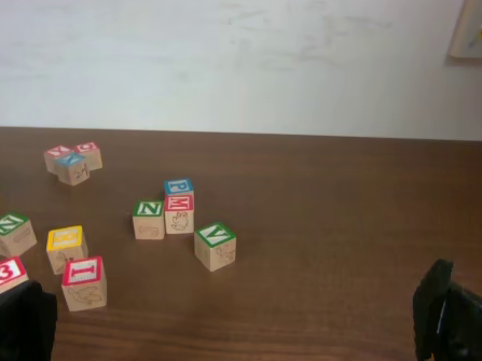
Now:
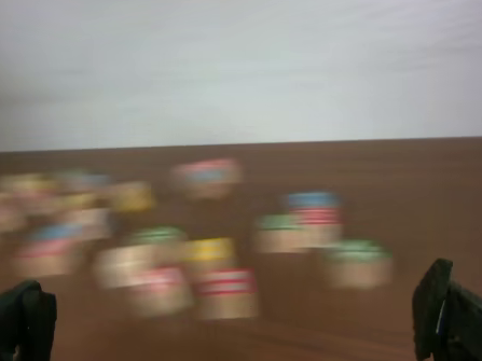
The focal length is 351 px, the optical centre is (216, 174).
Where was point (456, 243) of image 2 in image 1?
[294, 226]
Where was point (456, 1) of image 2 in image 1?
[306, 16]
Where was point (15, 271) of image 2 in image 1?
out of view
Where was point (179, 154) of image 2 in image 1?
[38, 136]
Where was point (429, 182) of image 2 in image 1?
[278, 173]
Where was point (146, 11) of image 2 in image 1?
out of view
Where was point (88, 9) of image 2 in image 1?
out of view
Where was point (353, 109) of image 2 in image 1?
[219, 103]
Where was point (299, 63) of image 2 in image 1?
[170, 51]
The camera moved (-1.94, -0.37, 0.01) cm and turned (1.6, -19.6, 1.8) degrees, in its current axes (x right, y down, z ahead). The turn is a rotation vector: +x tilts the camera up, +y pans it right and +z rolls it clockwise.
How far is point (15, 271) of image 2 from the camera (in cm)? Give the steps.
Match in image 1: out of view, so can't triangulate
Estimated depth ≈ 44.1 cm
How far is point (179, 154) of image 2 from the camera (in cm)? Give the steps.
Match in image 1: (38, 136)
Lens distortion: small
With the camera's turn undone = (38, 136) rotated by (-1.6, 19.6, -1.8) degrees = (171, 153)
Disparity in x = 171 - 179 = -8 px, too small to triangulate
Estimated depth ≈ 67.6 cm
